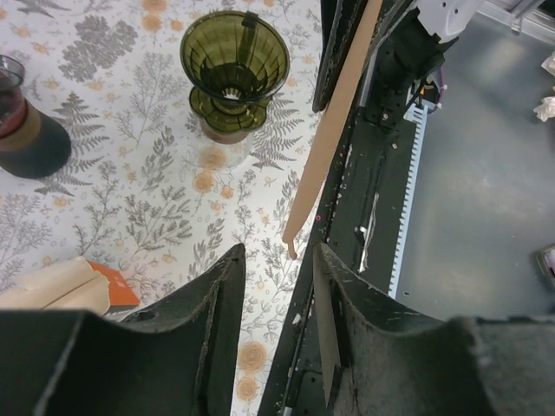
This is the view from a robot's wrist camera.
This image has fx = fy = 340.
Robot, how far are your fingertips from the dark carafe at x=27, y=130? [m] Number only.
0.384
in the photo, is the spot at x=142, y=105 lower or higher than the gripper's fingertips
higher
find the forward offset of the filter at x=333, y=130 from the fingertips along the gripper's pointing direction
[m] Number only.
0.032
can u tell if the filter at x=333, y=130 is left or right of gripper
right
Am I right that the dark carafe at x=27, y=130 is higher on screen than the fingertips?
yes
